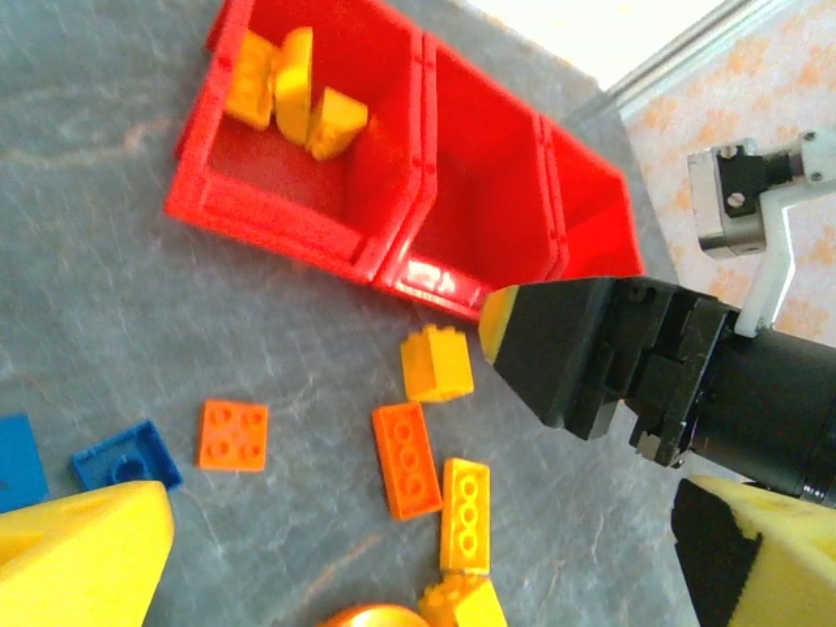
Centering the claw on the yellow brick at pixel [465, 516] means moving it 3.0 centimeters to the right and 18.3 centimeters down.
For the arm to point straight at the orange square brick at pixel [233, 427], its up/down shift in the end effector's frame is 8.7 centimeters down.
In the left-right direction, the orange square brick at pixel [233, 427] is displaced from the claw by 9.1 centimeters to the left.
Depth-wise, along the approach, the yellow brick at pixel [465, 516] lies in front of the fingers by 16.6 centimeters.
